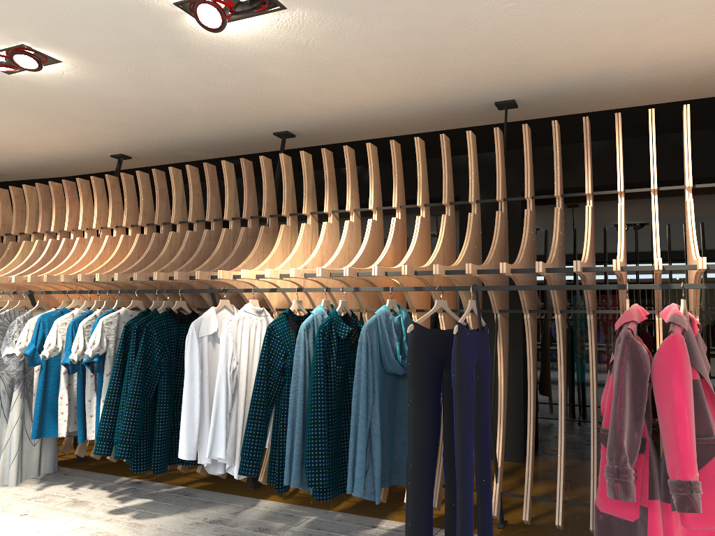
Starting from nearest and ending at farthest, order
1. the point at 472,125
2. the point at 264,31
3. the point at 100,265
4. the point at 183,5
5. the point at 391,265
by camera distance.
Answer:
1. the point at 183,5
2. the point at 264,31
3. the point at 391,265
4. the point at 472,125
5. the point at 100,265

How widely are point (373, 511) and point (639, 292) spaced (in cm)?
325

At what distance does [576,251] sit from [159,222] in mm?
3872

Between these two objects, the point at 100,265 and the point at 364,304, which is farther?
the point at 100,265

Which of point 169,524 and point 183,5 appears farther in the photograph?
point 169,524

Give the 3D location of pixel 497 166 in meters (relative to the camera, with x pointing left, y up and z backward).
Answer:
(-0.92, 0.60, -4.07)

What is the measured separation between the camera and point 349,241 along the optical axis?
4478mm

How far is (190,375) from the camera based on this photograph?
12.5ft

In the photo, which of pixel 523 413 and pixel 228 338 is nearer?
pixel 228 338

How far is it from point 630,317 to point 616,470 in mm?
692

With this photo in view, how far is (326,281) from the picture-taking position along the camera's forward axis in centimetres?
414

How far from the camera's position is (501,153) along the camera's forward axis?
13.4 feet

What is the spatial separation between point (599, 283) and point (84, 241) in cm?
482

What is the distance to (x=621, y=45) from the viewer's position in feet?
11.2

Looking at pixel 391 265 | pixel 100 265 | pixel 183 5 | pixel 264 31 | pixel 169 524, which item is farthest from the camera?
pixel 100 265

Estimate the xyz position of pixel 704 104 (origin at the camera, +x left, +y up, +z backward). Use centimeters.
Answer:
(-261, 115, -465)

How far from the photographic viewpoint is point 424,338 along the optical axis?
337cm

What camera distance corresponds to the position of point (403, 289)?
11.8ft

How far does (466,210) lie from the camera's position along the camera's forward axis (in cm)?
608

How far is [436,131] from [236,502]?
338 cm

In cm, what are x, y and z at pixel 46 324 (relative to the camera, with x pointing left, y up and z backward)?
(224, -49, -447)

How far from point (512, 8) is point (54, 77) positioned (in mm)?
2893

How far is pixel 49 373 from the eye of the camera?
4479mm
